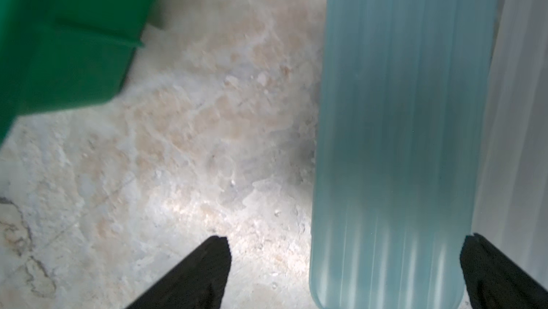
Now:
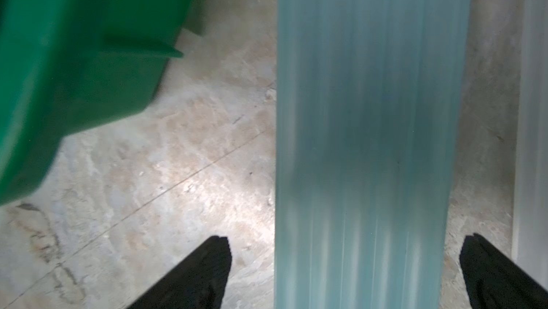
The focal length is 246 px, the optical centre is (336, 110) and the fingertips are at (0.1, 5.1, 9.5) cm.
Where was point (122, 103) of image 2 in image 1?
[88, 89]
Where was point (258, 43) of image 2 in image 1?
[215, 34]
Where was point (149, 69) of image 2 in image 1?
[110, 57]
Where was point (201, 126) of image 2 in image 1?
[166, 113]
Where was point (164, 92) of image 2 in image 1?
[131, 83]
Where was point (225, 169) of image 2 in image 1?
[189, 153]
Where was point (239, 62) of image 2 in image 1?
[199, 52]
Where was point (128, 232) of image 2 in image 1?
[98, 220]
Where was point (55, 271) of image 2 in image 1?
[27, 264]
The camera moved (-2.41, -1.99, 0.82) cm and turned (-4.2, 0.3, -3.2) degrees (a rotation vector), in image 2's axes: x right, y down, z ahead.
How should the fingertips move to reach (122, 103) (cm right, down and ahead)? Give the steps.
In image 1: (88, 89)
Lens distortion: small
Without the rotation = (88, 89) rotated by (4.2, -0.3, 3.2) degrees = (85, 56)
Parallax in y = 56 - 103 = -47 px
Pixels from centre = 56 - 110 = -54 px
Depth = (focal length × move down - pixels from centre × move ahead) / parallax = (246 × (-1.99) - (-54) × 0.82) / (-47) = (-489.54 - (-44.28)) / (-47) = -445.26 / (-47) = 9.5 cm
Right of the camera = (x - centre x) × depth / focal length = (122 - 336) × 9.5 / 246 = -8.3 cm
Down from the camera = (y - centre y) × depth / focal length = (103 - 110) × 9.5 / 246 = -0.3 cm
From the fingertips = (right, down, depth) - fingertips = (-8.3, -0.3, 9.5) - (0.1, 5.1, 9.5) = (-8.4, -5.4, 0.0) cm
Between the fingers? no
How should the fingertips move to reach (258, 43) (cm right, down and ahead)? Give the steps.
In image 1: (215, 34)
Lens distortion: small
Without the rotation = (215, 34) rotated by (4.2, -0.3, 3.2) degrees = (215, 7)
Parallax in x = 215 - 258 = -43 px
Pixels from centre = 215 - 336 = -121 px
Depth = (focal length × move right - pixels from centre × move ahead) / parallax = (246 × (-2.41) - (-121) × 0.82) / (-43) = (-592.86 - (-99.22)) / (-43) = -493.64 / (-43) = 11.5 cm
Right of the camera ≈ -3.7 cm
Down from the camera ≈ -2.9 cm
From the fingertips = (right, down, depth) - fingertips = (-3.7, -2.9, 11.5) - (0.1, 5.1, 9.5) = (-3.8, -8.0, 2.0) cm
Between the fingers? no
